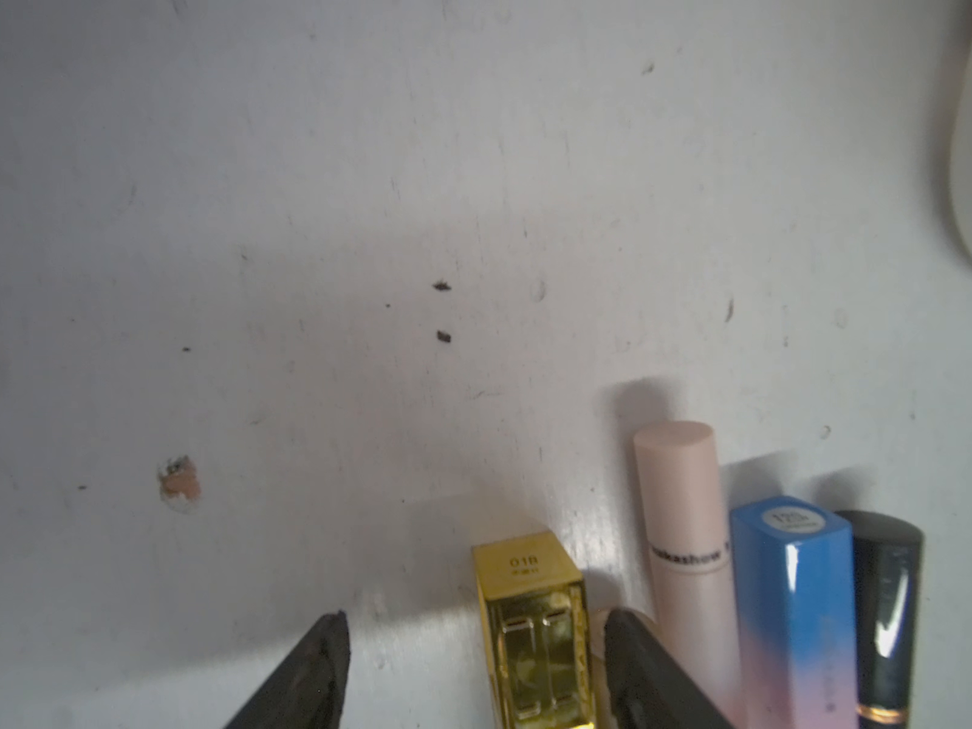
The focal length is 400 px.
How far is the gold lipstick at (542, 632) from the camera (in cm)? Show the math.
Real size ≈ 2.4 cm
Edge pixels: (485, 639), (588, 628)
Size in the image = √((588 − 485)² + (639 − 628)²) = 104 px
Depth = focal length × real size ÷ size in the image = 400 × 2.4 ÷ 104 = 9.2 cm
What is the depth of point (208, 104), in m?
0.088
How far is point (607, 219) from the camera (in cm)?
10.0
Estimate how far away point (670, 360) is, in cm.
10.8
